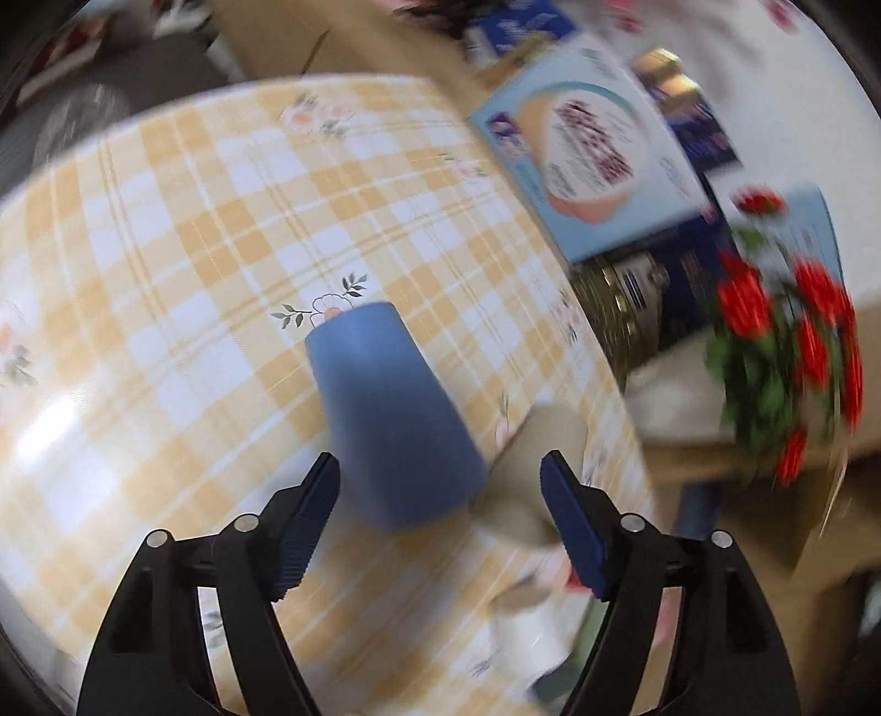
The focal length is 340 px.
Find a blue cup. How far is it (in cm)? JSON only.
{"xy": [411, 463], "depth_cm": 14.6}
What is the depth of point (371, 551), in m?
0.188
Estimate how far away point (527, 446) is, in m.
0.237
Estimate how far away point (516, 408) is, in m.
0.292
